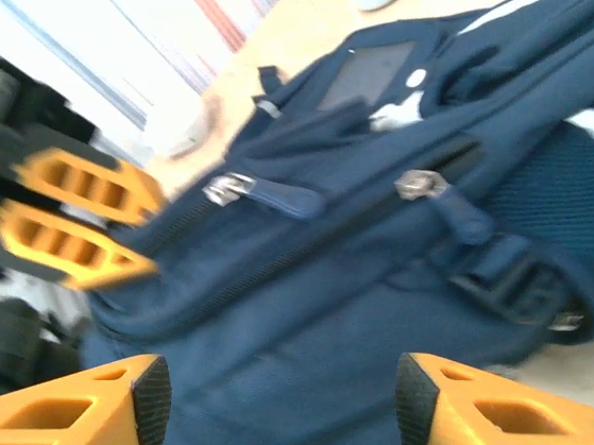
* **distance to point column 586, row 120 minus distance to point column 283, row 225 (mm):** 35
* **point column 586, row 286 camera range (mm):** 171
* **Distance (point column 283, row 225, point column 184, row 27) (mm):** 654
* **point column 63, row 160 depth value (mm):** 168
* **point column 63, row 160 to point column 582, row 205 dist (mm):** 219
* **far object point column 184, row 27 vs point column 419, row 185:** point column 184, row 27
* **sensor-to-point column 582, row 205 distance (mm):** 181
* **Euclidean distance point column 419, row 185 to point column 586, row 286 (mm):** 79
